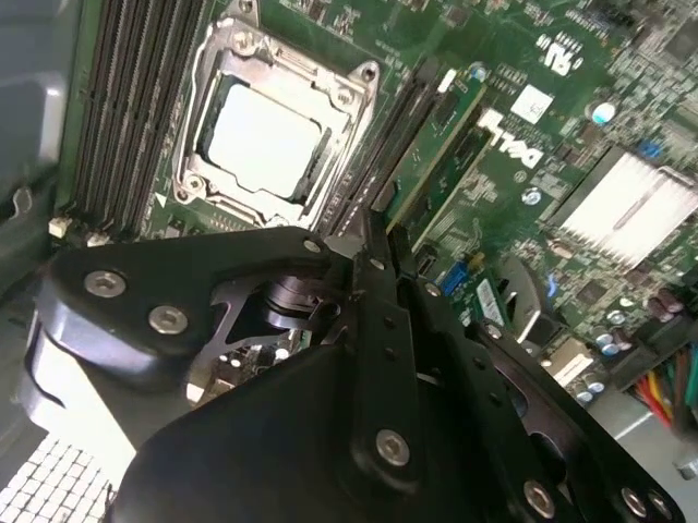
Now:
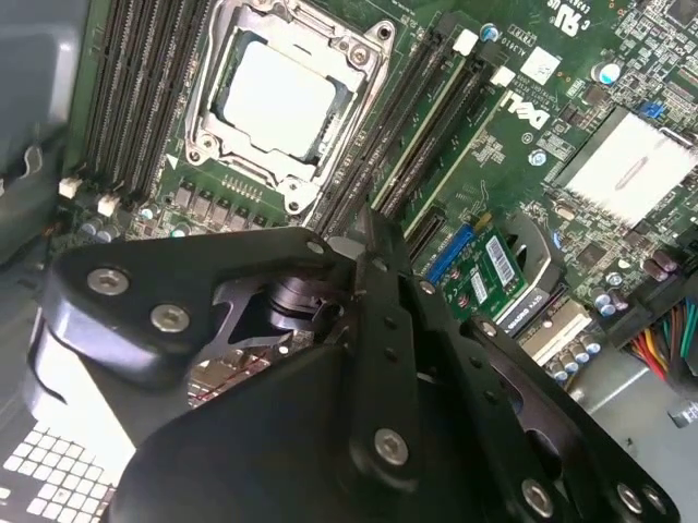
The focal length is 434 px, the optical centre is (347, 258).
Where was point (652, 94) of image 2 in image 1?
[650, 132]
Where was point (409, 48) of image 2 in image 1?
[395, 88]
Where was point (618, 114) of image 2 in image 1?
[615, 153]
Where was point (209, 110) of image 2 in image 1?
[195, 151]
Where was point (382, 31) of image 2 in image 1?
[366, 72]
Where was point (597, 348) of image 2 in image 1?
[600, 387]
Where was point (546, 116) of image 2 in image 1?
[540, 154]
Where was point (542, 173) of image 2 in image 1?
[537, 212]
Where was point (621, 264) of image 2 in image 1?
[623, 302]
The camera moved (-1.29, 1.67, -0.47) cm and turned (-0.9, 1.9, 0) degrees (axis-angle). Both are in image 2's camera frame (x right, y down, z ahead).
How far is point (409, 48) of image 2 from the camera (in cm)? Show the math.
Same point in image 1: (395, 88)
Lens distortion: small
Without the rotation = (395, 88) rotated by (0.9, -1.9, 0) degrees = (381, 81)
Disparity in y = 81 − 48 = 33 px
Pixels from centre = 81 − 258 = -177 px
Depth = (focal length × move down − pixels from centre × move ahead) / disparity = (434 × 1.67 − (-177) × (-0.47)) / 33 = (724.78 − 83.19) / 33 = 641.59 / 33 = 19.4 cm
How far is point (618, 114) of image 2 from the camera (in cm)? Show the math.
Same point in image 1: (615, 153)
Lens distortion: small
Without the rotation = (615, 153) rotated by (0.9, -1.9, 0) degrees = (596, 148)
Disparity in y = 148 − 114 = 34 px
Pixels from centre = 148 − 258 = -110 px
Depth = (focal length × move down − pixels from centre × move ahead) / disparity = (434 × 1.67 − (-110) × (-0.47)) / 34 = (724.78 − 51.7) / 34 = 673.08 / 34 = 19.8 cm
